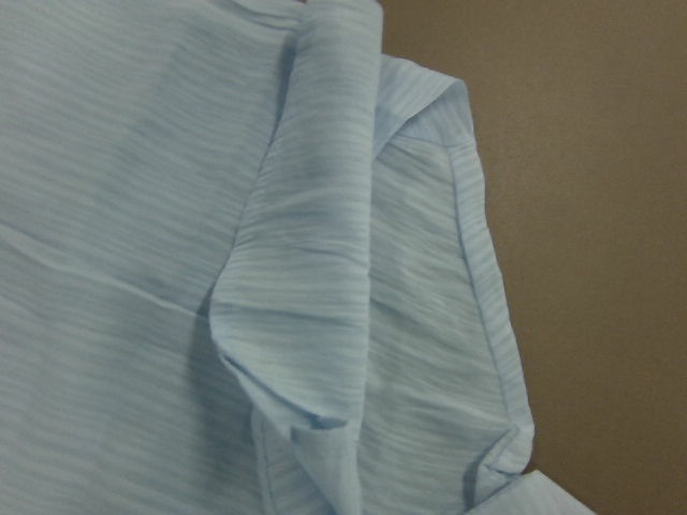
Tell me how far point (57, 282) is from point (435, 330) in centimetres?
15.7

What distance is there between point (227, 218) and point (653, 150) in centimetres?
22.3

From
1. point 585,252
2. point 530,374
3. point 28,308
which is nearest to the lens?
point 28,308

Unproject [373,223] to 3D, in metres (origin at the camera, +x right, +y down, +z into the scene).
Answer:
(0.013, -0.015, 0.230)

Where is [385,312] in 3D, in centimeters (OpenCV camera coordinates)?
(1.8, 2.5, 21.8)

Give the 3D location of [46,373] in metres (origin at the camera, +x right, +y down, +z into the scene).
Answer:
(-0.113, 0.045, 0.188)

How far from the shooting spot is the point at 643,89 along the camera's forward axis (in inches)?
10.71

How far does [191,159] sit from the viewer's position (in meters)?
0.220

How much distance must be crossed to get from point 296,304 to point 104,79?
133 mm

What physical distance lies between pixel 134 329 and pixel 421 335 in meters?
0.118

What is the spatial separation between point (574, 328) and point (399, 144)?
120 millimetres

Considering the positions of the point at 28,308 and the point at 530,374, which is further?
the point at 530,374

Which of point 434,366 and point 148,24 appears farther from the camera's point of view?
point 148,24

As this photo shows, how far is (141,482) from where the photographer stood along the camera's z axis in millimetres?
185

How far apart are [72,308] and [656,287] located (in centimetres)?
26.4

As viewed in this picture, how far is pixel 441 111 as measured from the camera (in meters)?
0.248

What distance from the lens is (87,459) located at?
0.184m

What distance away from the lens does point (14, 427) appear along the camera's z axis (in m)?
0.183

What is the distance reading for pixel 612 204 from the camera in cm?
25.0

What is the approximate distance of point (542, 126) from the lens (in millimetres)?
255

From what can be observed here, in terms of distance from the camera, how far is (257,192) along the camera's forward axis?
0.222 meters

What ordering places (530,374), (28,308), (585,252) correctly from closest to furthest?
1. (28,308)
2. (530,374)
3. (585,252)

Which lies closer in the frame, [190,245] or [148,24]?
[190,245]
